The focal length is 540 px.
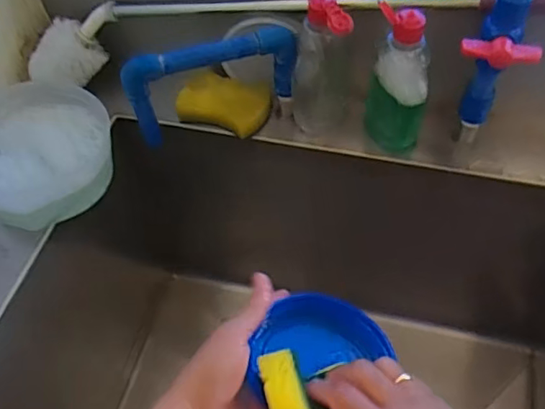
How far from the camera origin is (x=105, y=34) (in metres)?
0.67

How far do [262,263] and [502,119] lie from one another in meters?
0.49

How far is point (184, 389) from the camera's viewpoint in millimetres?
381

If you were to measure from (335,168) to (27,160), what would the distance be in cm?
47.2

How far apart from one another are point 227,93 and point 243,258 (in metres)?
0.41

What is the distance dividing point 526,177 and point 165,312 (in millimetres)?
633

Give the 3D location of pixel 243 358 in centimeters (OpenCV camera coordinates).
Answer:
(-2.1, 11.5, 40.5)

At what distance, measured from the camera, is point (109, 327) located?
2.821 feet

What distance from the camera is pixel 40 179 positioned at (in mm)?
540

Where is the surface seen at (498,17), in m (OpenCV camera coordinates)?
(0.197, -0.163, 0.474)

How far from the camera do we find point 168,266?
0.93 metres

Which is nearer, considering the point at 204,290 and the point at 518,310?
the point at 518,310

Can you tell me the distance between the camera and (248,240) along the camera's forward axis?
3.122 ft

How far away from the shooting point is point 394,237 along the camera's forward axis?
93.7cm

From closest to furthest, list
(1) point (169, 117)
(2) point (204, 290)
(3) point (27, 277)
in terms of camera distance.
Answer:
(3) point (27, 277)
(1) point (169, 117)
(2) point (204, 290)

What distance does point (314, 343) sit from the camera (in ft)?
1.54

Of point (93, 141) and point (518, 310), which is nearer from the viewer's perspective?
point (93, 141)

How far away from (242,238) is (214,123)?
0.36 m

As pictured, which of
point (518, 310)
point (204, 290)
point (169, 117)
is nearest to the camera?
point (169, 117)

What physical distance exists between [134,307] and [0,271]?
1.262 ft

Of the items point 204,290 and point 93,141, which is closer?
point 93,141

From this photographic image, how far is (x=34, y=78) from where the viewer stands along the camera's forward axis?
0.64 m

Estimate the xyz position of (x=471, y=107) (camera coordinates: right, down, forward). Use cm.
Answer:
(20.6, -10.0, 56.2)
